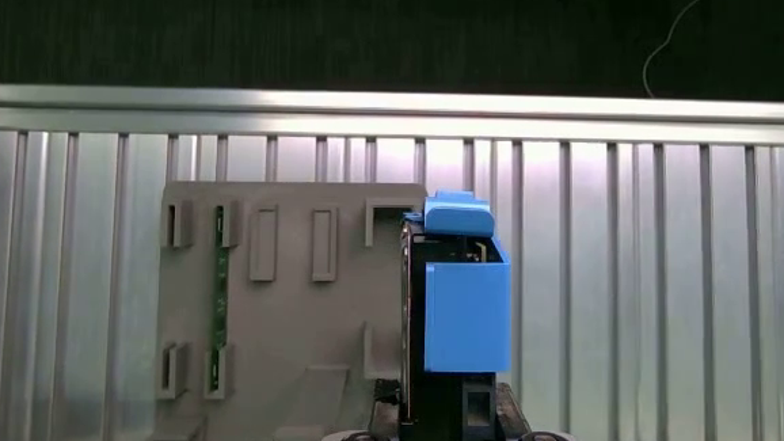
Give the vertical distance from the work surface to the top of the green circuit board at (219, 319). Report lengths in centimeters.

It reaches 3.0 centimeters.

